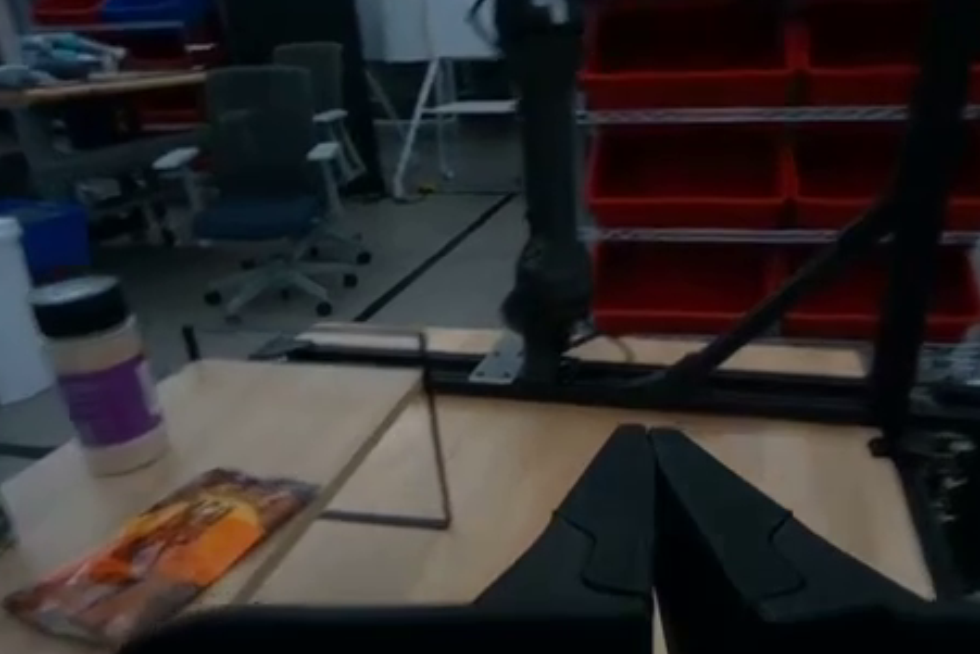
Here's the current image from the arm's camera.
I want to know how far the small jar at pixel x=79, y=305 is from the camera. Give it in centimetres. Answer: It's roughly 37.7 centimetres from the lens.
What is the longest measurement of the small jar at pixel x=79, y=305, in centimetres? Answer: Probably 11.6 centimetres.
